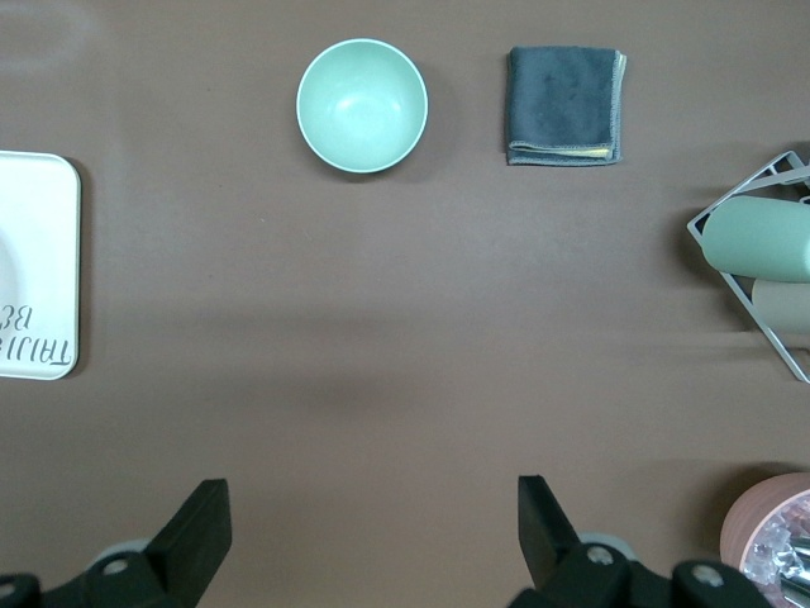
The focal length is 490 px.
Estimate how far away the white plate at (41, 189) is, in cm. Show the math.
Physical size ≈ 26.8 cm
Edges: (39, 153), (39, 379)
Apparent size = 379 - 153 = 226 px
Distance = focal length · physical size / apparent size = 490 · 26.8 / 226 = 58.1 cm
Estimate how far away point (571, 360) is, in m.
0.564
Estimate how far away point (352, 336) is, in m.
0.573
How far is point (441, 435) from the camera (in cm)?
57.7
